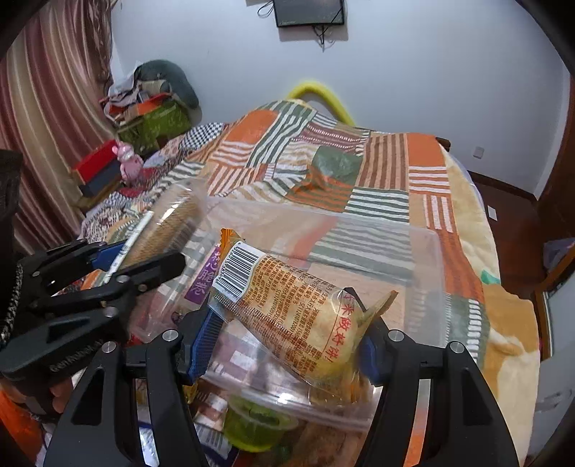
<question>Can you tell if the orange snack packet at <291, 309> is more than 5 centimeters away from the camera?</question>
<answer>yes</answer>
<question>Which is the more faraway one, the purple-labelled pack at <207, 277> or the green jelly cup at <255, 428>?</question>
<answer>purple-labelled pack</answer>
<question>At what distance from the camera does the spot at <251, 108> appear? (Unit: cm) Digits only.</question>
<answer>140.6</answer>
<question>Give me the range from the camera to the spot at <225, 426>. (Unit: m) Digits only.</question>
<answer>0.118</answer>
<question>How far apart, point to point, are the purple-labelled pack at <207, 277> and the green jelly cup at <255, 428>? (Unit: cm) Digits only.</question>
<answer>15.1</answer>
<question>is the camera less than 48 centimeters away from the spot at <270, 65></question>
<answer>no</answer>
